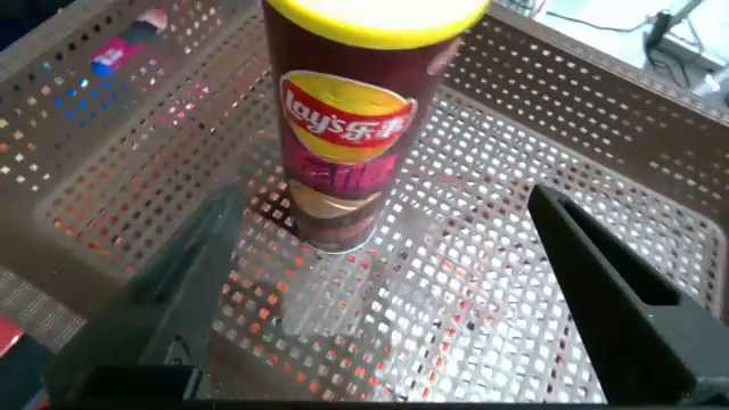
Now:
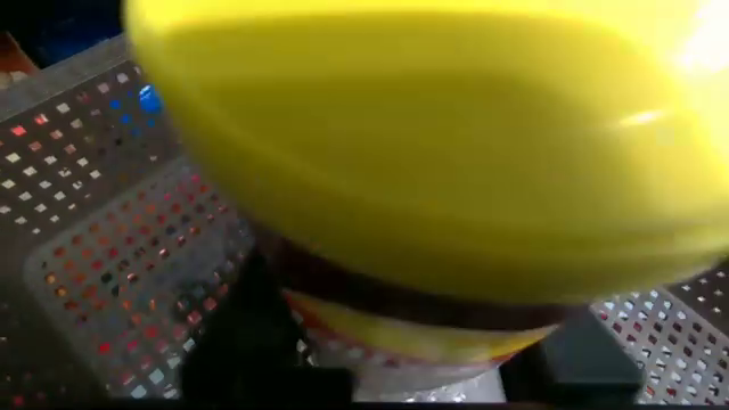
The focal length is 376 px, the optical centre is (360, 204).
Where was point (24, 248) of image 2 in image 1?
[29, 201]
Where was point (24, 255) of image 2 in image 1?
[31, 206]
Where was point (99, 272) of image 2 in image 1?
[96, 210]
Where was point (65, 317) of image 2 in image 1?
[80, 245]
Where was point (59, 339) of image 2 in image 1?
[81, 261]
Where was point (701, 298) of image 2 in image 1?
[564, 133]
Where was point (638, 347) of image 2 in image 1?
[526, 178]
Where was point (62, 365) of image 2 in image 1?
[89, 275]
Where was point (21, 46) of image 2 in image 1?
out of view
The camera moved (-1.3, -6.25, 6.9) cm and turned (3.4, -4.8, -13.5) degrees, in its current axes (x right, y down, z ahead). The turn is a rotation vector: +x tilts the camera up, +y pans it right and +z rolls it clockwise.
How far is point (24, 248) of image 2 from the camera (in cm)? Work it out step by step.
Match in image 1: (29, 201)
Lens distortion: small
With the camera's turn undone = (29, 201) rotated by (-3.4, 4.8, 13.5) degrees = (89, 154)
Parallax in y = 154 - 248 = -94 px
Pixels from centre = 154 - 204 = -50 px
Depth = (focal length · move down - pixels from centre · move ahead) / parallax = (376 · (-6.25) - (-50) · 6.9) / (-94) = (-2350 - (-345)) / (-94) = -2005 / (-94) = 21.3 cm
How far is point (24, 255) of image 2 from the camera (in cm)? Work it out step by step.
Match in image 1: (31, 206)
Lens distortion: small
With the camera's turn undone = (31, 206) rotated by (-3.4, 4.8, 13.5) degrees = (89, 159)
Parallax in y = 159 - 255 = -96 px
Pixels from centre = 159 - 204 = -45 px
Depth = (focal length · move down - pixels from centre · move ahead) / parallax = (376 · (-6.25) - (-45) · 6.9) / (-96) = (-2350 - (-310.5)) / (-96) = -2039.5 / (-96) = 21.2 cm
